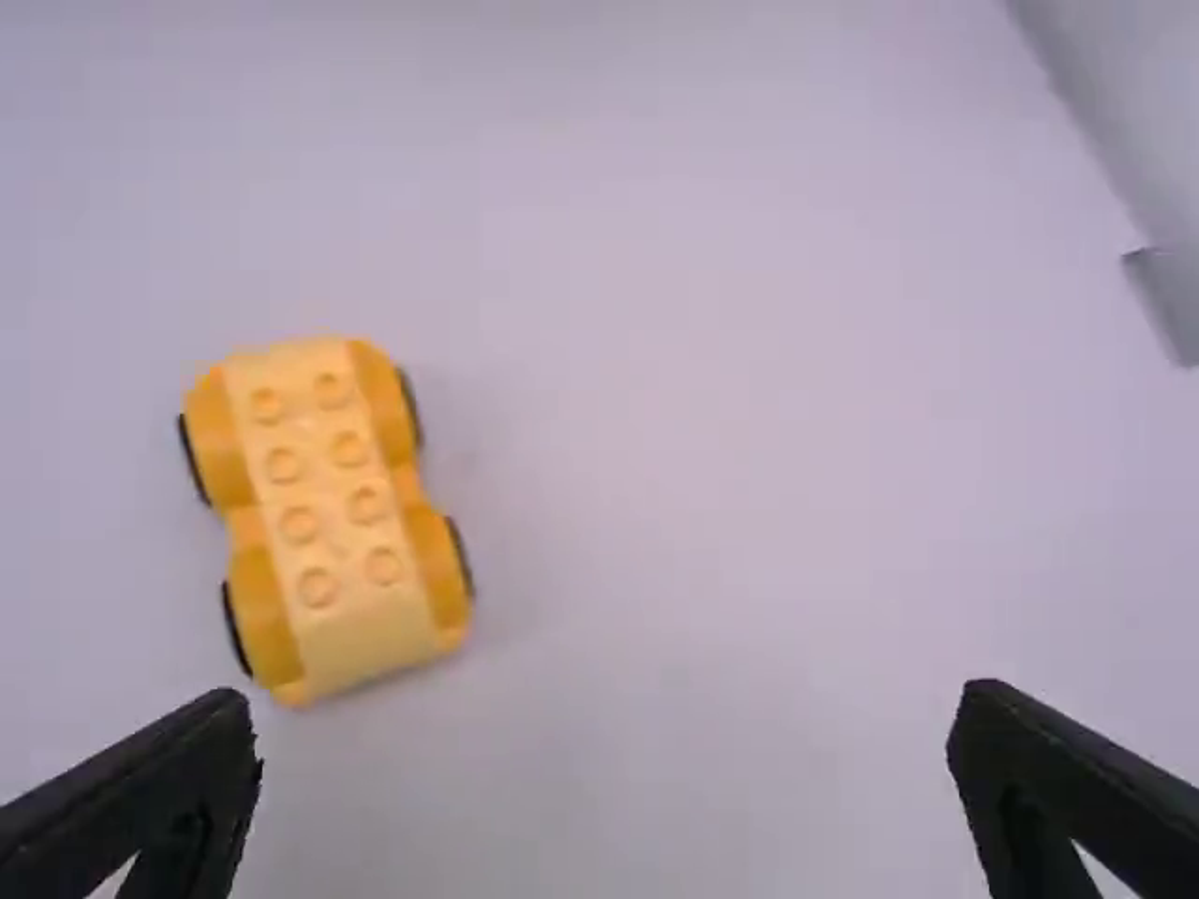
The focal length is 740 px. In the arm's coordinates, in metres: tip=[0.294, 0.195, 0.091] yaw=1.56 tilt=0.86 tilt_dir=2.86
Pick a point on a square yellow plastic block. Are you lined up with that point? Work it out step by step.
Square yellow plastic block: pixel (347, 589)
Going straight down, the gripper lands at: (474, 736)
Offset right in the picture ≈ -0.037 m
Offset up in the picture ≈ 0.033 m
Picture right, in the arm's axes = (cos(yaw), sin(yaw)) = (cos(1.56), sin(1.56)) = (0.011, 1.000)
Picture up, in the arm's axes = (-sin(yaw), cos(yaw)) = (-1.000, 0.011)
Move = offset right × picture right + offset up × picture up = -0.037 × (0.011, 1.000) + 0.033 × (-1.000, 0.011) = (-0.033, -0.037) m
Goal = tip + move = (0.294, 0.195) + (-0.033, -0.037) = (0.261, 0.158) m
Distance to move = √((-0.033)² + (-0.037)²) = 0.050 m
Lined up (within 0.02 m)? 0.050 ≥ 0.02, so no
